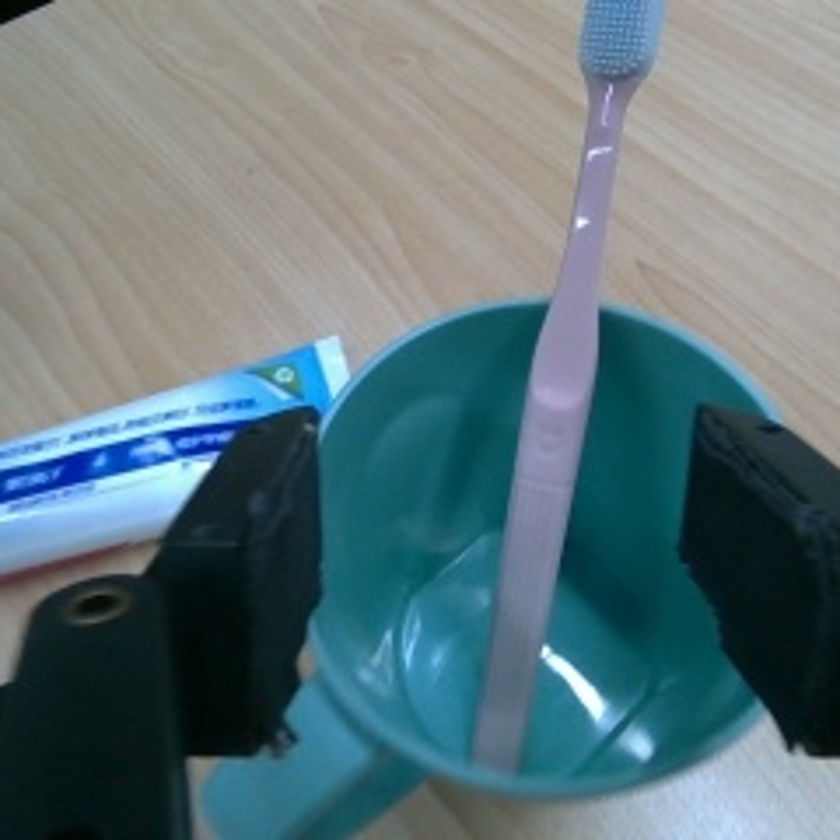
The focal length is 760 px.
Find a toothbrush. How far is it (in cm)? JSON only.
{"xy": [495, 736], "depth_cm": 16.2}
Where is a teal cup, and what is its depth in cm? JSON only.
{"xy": [418, 488], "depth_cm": 17.4}
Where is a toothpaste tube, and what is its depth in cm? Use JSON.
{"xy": [78, 491], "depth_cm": 21.4}
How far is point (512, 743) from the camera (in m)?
0.162
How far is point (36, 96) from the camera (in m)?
0.353
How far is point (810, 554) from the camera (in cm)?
7.5
